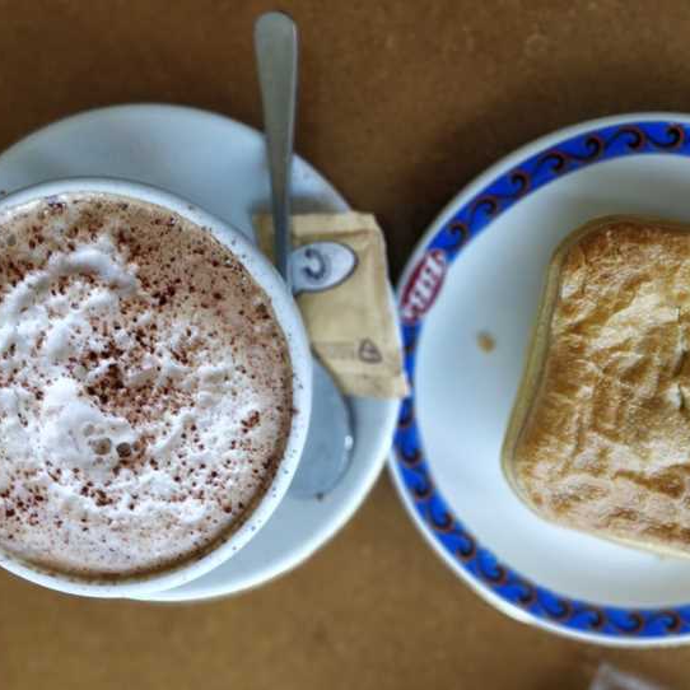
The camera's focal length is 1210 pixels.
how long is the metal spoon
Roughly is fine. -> about 14 cm
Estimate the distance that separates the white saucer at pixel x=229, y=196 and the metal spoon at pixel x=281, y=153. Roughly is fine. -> about 2 cm
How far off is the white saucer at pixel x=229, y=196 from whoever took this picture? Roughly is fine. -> about 37 cm
